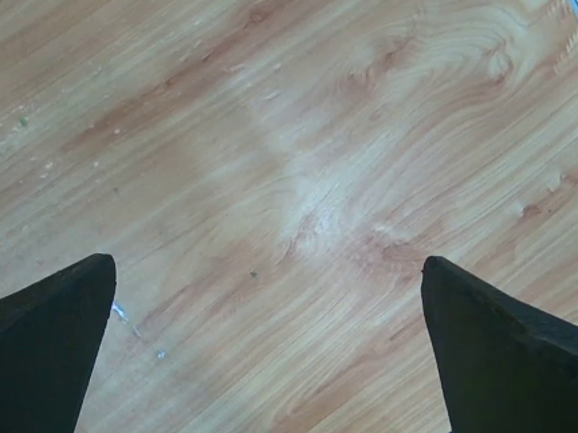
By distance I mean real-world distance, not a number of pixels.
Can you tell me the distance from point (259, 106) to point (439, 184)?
0.11 meters

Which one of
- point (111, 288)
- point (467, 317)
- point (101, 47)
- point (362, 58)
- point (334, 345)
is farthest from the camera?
point (334, 345)

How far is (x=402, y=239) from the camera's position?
28.7 cm

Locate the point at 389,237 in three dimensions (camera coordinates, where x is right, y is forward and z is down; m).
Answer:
(0.055, 0.285, 0.012)

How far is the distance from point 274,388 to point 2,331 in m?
0.22

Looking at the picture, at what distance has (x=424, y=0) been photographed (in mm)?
266

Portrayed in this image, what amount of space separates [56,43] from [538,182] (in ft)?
0.86

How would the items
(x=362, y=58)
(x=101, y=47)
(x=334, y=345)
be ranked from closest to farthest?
1. (x=101, y=47)
2. (x=362, y=58)
3. (x=334, y=345)

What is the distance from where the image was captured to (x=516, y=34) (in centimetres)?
27.7

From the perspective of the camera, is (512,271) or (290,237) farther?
(512,271)

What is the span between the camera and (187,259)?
27.0 centimetres

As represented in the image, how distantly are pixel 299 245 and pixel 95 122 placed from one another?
120mm

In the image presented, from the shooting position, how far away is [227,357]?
282mm

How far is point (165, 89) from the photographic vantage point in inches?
9.98

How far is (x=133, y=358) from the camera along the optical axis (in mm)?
274

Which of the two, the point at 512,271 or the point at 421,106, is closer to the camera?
the point at 421,106

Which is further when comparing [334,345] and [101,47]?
[334,345]

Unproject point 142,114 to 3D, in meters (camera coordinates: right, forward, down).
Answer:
(-0.072, 0.254, -0.050)

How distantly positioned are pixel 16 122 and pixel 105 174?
47 mm

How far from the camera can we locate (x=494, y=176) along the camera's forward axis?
28.9 centimetres

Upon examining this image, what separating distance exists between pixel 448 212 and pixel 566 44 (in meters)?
0.11

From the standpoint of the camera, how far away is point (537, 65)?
0.28 metres

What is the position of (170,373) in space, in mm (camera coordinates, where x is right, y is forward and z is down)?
(-63, 279, 83)
